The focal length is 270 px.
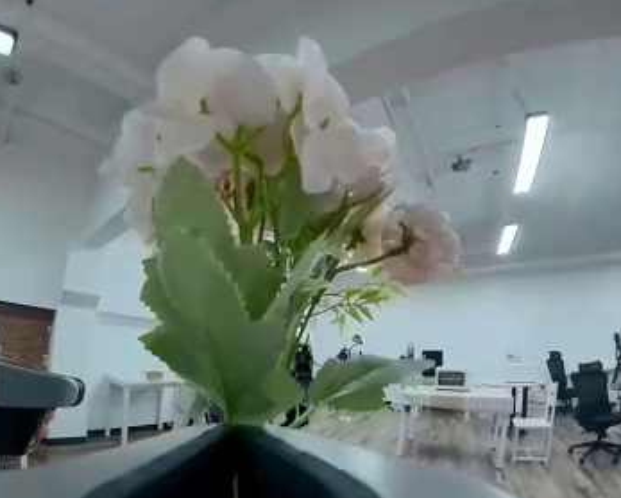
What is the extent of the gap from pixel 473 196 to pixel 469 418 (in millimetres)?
3573

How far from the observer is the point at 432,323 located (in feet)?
17.998

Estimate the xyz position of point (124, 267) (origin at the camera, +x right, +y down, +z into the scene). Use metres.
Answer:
(-2.115, 0.161, 2.626)

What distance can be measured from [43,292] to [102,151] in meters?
1.647

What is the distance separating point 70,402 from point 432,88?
127.10 inches

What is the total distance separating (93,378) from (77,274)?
3.826 feet

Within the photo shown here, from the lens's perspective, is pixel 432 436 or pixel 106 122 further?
pixel 432 436

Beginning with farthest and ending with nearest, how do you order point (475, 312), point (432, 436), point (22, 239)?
point (475, 312) > point (432, 436) > point (22, 239)

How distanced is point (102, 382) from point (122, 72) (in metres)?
3.042

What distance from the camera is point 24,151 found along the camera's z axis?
5.918 ft

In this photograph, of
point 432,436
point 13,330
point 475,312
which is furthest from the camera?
point 475,312

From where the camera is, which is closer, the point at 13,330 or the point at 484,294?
the point at 13,330

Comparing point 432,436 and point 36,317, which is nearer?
point 36,317

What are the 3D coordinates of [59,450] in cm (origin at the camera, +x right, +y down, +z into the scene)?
(-219.1, 180.6, 133.3)

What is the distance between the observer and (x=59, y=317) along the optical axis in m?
1.822

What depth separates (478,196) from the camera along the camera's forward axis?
165.36 inches

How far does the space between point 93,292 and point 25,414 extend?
2737mm

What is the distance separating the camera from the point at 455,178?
150.57 inches

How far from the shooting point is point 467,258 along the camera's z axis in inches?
212.80

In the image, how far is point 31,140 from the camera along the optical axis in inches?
72.08

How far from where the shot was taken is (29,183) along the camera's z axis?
1.839 m

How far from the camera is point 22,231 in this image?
1720mm

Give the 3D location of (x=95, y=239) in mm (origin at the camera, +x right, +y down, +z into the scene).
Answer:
(-1957, -161, 2015)
